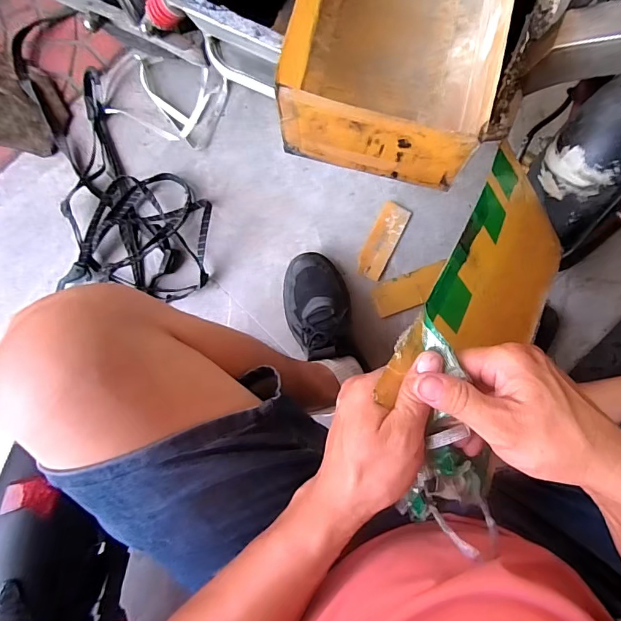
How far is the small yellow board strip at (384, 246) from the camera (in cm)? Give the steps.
Edges: (400, 205), (364, 276)
True size ~ 13.9 cm
Apparent size = sqrt((400 - 364)**2 + (276 - 205)**2) = 80 px
Focal length ~ 430 px
Depth = focal length * true size / apparent size = 430 * 13.9 / 80 = 74.7 cm
